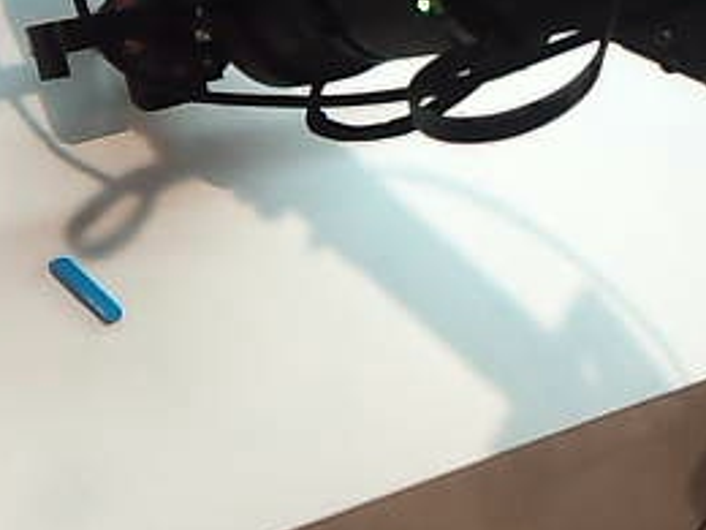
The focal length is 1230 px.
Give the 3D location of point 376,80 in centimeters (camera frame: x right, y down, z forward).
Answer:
(1.0, -8.1, 53.6)

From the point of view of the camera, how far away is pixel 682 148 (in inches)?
25.96

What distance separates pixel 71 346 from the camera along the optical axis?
18.26 inches

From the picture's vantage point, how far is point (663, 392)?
610 millimetres

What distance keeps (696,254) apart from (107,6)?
0.37 metres

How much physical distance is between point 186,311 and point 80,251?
1.85 inches

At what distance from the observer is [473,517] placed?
1421 millimetres

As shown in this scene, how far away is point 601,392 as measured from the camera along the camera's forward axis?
59.0 centimetres

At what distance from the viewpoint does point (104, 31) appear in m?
0.39

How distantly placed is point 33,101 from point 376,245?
15.6cm

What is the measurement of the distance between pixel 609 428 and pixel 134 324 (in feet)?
3.84

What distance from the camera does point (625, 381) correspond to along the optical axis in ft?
1.96

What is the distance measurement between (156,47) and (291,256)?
0.14 metres

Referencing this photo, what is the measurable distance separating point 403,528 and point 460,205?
861 mm

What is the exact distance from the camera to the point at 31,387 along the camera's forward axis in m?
0.45

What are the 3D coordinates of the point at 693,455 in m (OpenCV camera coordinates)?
(0.450, 0.251, 1.620)

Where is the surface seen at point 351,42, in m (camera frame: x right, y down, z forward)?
(0.000, -0.068, 0.373)

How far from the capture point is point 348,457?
1.678ft
